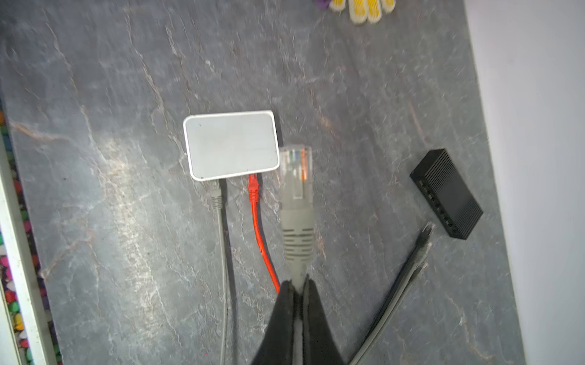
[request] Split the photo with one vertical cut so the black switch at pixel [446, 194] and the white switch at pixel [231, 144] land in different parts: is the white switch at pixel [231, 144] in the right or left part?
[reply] Left
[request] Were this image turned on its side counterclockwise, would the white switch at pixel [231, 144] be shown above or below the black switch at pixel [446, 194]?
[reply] Below
